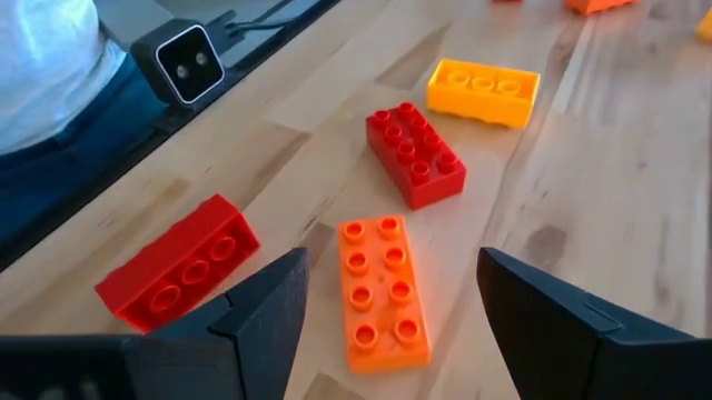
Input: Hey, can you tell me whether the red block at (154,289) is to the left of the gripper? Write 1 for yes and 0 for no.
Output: 1
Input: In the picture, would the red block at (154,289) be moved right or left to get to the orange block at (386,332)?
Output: right
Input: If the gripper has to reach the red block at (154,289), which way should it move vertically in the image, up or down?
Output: down
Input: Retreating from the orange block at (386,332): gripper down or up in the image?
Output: up
